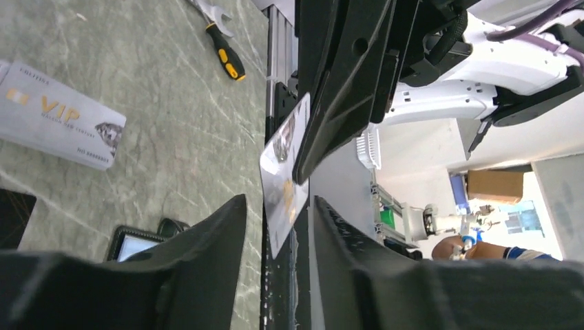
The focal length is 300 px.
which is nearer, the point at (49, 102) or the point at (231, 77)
the point at (49, 102)
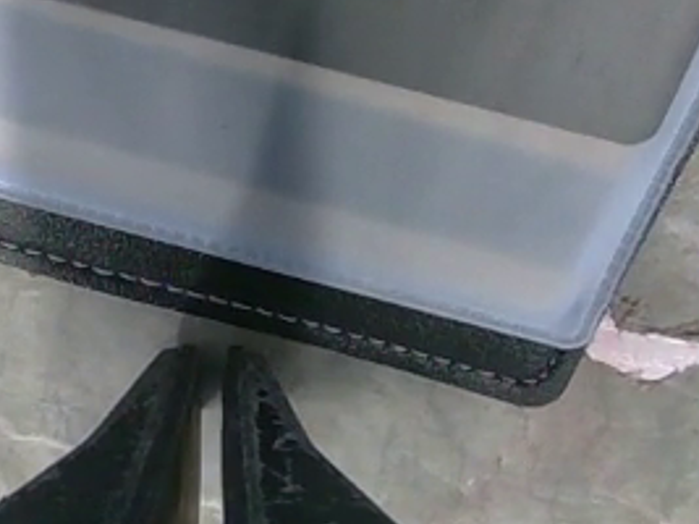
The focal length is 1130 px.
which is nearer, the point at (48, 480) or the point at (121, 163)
the point at (48, 480)
